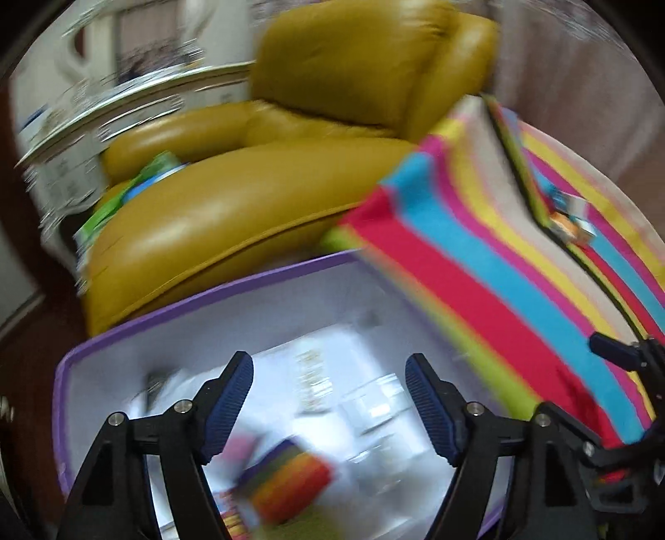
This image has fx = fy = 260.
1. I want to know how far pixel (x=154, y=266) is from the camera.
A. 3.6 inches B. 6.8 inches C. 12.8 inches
B
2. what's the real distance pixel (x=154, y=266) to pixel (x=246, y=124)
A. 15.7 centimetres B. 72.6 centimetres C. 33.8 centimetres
B
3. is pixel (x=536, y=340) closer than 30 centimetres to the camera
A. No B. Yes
B
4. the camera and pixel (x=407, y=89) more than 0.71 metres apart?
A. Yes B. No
B
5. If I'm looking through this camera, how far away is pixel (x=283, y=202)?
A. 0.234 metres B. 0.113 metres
A
